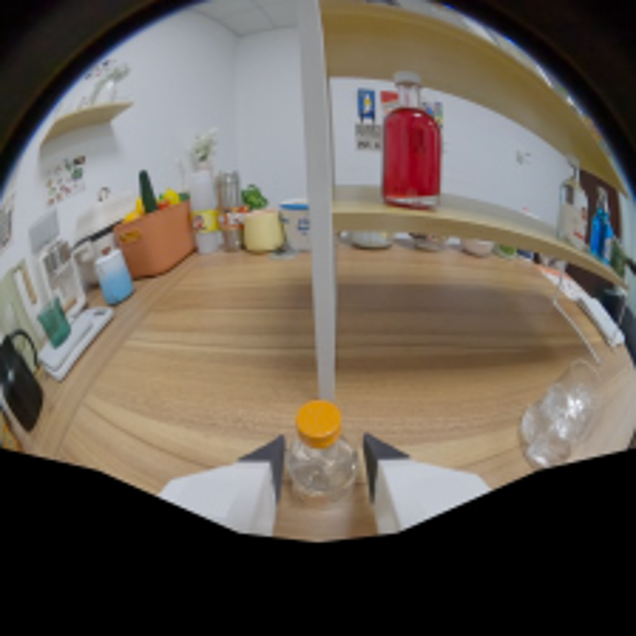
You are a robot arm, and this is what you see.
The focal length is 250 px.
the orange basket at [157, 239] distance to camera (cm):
44
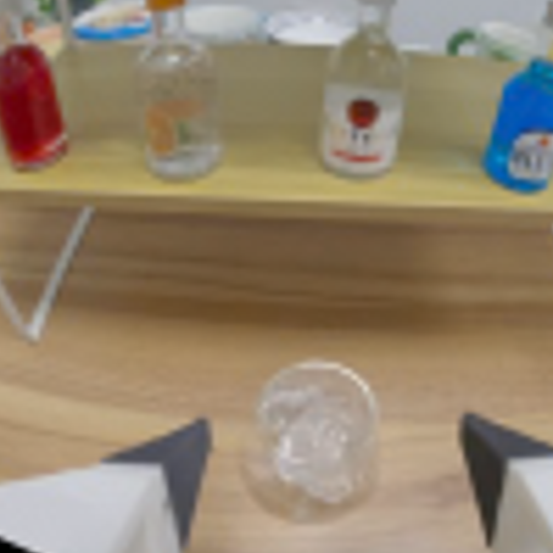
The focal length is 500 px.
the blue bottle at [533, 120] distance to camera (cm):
20
